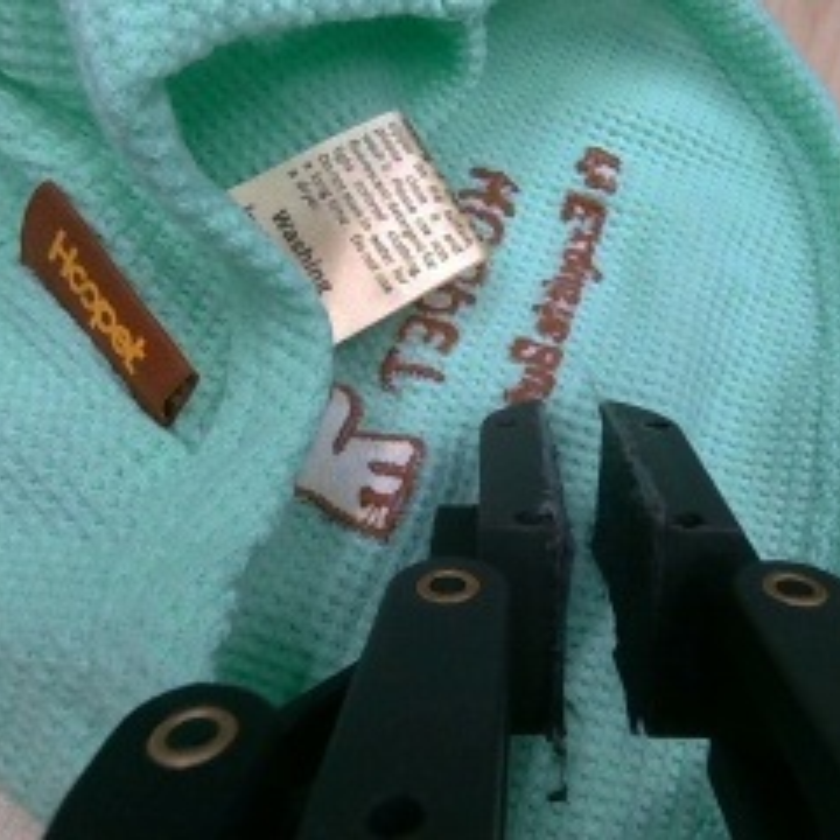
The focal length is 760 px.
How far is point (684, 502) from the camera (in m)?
0.078
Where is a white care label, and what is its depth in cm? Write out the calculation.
Location: (351, 204)
Edge pixels: (318, 150), (402, 303)
Apparent span = sqrt((402 - 318)^2 + (303 - 150)^2) = 175 px
Actual span: about 2.2 cm
Depth = focal length * actual span / apparent span = 760 * 2.2 / 175 = 9.6 cm
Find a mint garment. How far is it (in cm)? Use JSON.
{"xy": [40, 558], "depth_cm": 8.5}
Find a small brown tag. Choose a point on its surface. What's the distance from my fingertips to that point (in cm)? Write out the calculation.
Where the fingertips would meet: pixel (572, 470), depth: about 11.4 cm
Small brown tag: pixel (68, 257), depth: about 8.9 cm
Ahead = object depth - fingertip depth = 8.9 - 11.4 = -2.5 cm
Right of the fingertips: about -6.1 cm
Down from the fingertips: about -2.7 cm
Straight-line distance = sqrt(ahead^2 + right^2 + down^2) = sqrt((-2.5)^2 + (-6.1)^2 + (-2.7)^2) = 7.1 cm
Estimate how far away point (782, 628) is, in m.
0.063
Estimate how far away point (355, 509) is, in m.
0.087
